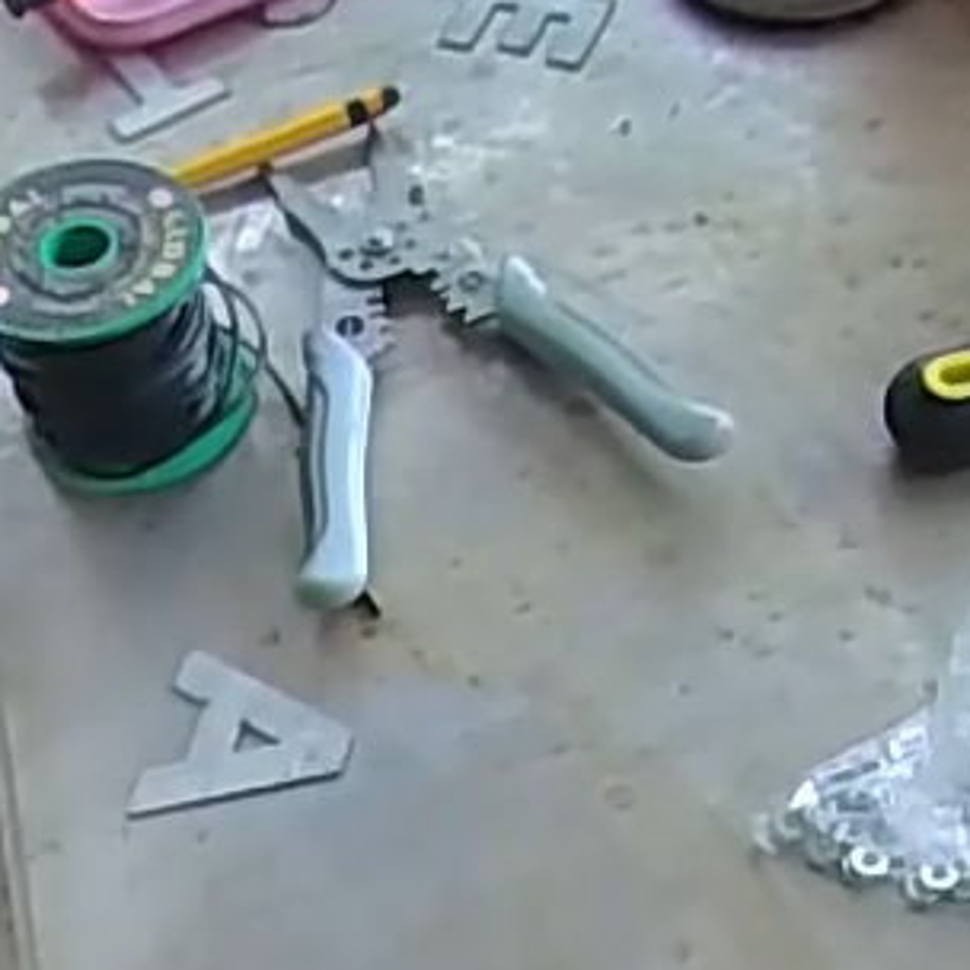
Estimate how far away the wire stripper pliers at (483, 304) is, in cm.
56.5
